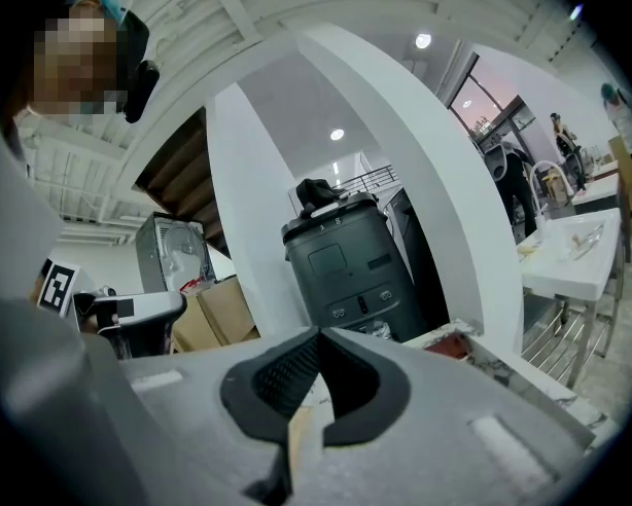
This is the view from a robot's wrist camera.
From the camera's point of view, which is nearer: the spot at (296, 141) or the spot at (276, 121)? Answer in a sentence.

Of the two, the spot at (296, 141) and the spot at (276, 121), the one nearest the camera is the spot at (276, 121).

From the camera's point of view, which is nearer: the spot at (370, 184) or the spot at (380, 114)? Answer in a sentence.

Of the two, the spot at (370, 184) and the spot at (380, 114), the one nearest the camera is the spot at (380, 114).

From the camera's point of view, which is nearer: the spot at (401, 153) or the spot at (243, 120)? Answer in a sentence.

Of the two, the spot at (401, 153) and the spot at (243, 120), the one nearest the camera is the spot at (401, 153).

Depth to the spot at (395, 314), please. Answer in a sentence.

The range from the camera to the spot at (395, 314) is 0.65m.

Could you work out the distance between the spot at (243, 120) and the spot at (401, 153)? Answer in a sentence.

As the crow flies, the spot at (243, 120) to the spot at (401, 153) is 1.82m.

